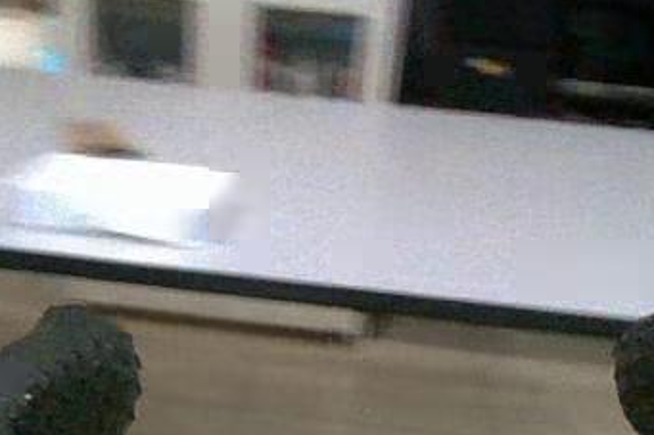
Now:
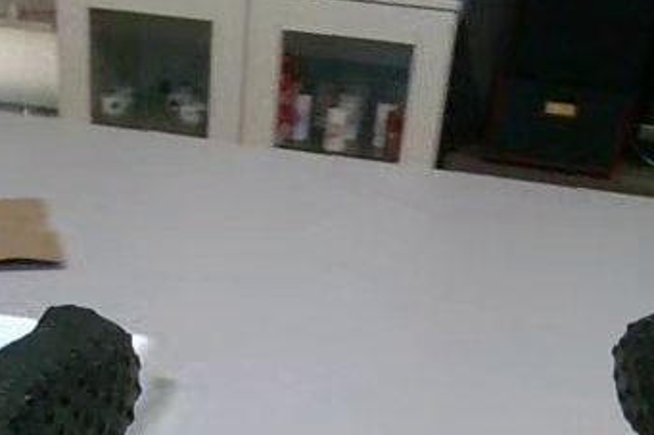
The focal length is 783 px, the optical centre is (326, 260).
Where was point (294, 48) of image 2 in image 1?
[267, 21]
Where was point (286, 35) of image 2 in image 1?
[260, 10]
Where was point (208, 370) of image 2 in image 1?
[266, 202]
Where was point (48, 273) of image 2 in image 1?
[139, 160]
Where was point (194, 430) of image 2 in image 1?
[268, 224]
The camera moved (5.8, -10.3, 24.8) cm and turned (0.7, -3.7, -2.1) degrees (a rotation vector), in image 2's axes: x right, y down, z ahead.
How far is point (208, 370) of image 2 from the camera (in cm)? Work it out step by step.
In image 1: (266, 202)
Lens distortion: small
Without the rotation = (266, 202) rotated by (-0.7, 3.7, 2.1) degrees = (319, 211)
Shift in y = 211 - 370 = -159 px
Pixels from centre = 211 - 260 = -49 px
Depth = (focal length * move down - pixels from centre * move ahead) / shift = (783 * (-10.3) - (-49) * 24.8) / (-159) = (-8064.9 - (-1215.2)) / (-159) = -6849.7 / (-159) = 43.1 cm
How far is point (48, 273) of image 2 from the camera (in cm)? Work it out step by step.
In image 1: (139, 160)
Lens distortion: small
Without the rotation = (139, 160) rotated by (-0.7, 3.7, 2.1) degrees = (195, 165)
Shift in x = 195 - 48 = 147 px
Pixels from centre = 195 - 326 = -131 px
Depth = (focal length * move right - pixels from centre * move ahead) / shift = (783 * 5.8 - (-131) * 24.8) / 147 = (4541.4 - (-3248.8)) / 147 = 7790.2 / 147 = 53.0 cm
